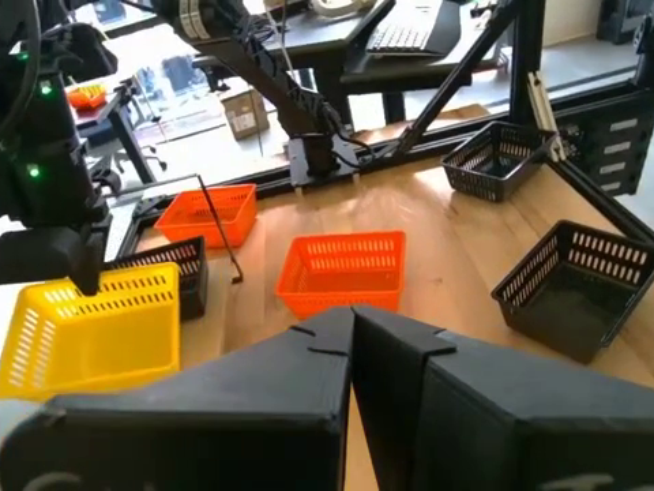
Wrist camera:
pixel (179, 22)/pixel (319, 63) farther from lens: pixel (319, 63)
pixel (488, 168)/pixel (466, 34) farther from lens: pixel (466, 34)
pixel (194, 283)/pixel (500, 150) farther from lens: pixel (500, 150)
pixel (378, 318) distance from viewpoint (millimeters): 91
3D distance between pixel (500, 150) and pixel (319, 63) (millimeters): 549
